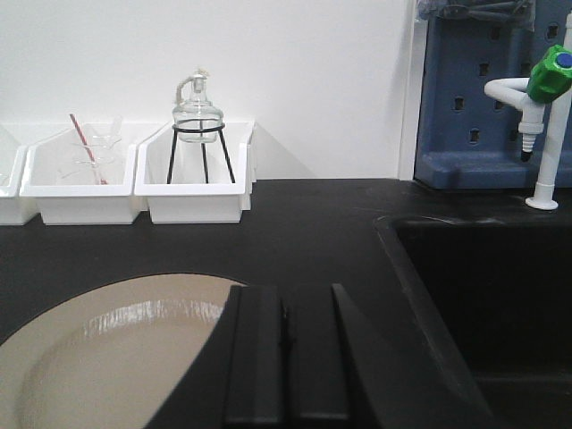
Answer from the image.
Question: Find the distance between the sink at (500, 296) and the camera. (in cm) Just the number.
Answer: 68

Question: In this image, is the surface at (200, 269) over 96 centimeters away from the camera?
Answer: Nope.

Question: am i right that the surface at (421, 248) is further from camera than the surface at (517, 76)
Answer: Nope.

